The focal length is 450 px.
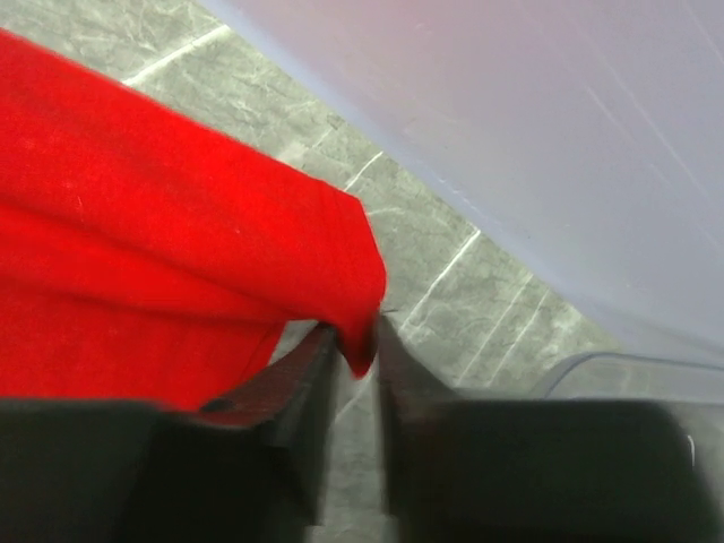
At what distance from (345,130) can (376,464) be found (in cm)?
14.8

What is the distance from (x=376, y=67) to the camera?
0.173 m

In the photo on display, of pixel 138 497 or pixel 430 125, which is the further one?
pixel 430 125

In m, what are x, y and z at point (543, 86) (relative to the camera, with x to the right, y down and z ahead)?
(0.059, -0.063, 0.152)

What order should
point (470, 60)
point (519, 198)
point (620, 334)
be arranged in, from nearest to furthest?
point (470, 60) < point (519, 198) < point (620, 334)

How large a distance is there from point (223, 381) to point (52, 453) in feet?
0.442

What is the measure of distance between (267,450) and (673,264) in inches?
8.82

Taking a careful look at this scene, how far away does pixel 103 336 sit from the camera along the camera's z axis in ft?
0.463

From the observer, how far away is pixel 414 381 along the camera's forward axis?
8.9cm

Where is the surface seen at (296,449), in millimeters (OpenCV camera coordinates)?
(-12, 28, 70)

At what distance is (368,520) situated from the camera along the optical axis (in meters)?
0.192

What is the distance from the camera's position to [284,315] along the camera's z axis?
168 millimetres

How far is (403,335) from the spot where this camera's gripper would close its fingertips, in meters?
0.063

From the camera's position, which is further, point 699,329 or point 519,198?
point 699,329

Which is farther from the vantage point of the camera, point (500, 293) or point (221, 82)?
point (500, 293)

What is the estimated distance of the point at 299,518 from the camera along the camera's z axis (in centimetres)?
7.6

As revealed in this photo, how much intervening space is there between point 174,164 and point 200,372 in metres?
0.072

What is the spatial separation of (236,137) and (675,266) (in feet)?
0.682

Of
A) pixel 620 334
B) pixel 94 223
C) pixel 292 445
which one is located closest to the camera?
pixel 292 445

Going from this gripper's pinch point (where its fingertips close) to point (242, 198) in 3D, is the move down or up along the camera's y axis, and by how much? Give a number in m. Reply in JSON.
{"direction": "up", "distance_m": 0.043}

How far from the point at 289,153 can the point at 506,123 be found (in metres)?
0.088

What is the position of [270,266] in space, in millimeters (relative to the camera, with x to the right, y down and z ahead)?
(-35, -1, 158)

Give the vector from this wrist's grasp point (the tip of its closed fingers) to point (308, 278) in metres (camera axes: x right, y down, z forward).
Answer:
(-0.018, -0.015, 0.017)

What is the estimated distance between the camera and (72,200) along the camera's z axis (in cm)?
13.1

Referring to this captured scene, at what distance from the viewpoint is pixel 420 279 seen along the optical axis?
21.4 cm

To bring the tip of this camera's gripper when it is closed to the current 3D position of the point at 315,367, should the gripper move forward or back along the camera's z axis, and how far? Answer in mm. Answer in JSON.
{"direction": "back", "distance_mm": 52}

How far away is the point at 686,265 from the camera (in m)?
0.208
